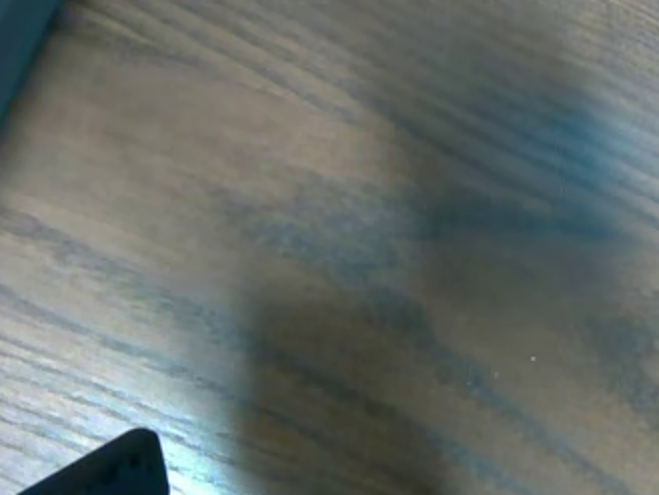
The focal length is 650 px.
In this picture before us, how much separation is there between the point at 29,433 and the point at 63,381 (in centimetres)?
1.5

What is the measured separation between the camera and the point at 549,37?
0.208 meters

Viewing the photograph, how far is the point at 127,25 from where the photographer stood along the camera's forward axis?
207mm

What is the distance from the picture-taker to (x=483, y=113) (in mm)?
203

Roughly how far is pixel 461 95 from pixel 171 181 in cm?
9.3

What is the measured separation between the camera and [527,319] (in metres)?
0.191

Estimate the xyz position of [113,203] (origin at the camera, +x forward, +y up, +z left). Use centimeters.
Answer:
(19.8, 1.3, 6.1)

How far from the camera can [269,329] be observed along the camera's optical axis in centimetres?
19.1

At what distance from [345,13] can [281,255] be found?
0.081m

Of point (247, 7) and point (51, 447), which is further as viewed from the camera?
point (247, 7)

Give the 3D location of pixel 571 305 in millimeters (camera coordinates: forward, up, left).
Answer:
(192, -18, -75)

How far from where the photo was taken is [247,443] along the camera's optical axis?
0.186 metres

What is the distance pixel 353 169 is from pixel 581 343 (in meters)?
0.088

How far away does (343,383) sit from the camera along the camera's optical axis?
0.188 metres

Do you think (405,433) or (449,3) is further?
(449,3)

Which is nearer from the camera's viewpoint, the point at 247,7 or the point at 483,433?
the point at 483,433

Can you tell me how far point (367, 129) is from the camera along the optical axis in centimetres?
20.2

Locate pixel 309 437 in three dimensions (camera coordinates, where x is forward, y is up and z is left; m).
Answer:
(0.186, -0.053, 0.005)

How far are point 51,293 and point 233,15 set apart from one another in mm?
98

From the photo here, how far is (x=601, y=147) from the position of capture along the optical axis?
0.660 feet

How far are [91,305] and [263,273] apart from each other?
0.047 meters
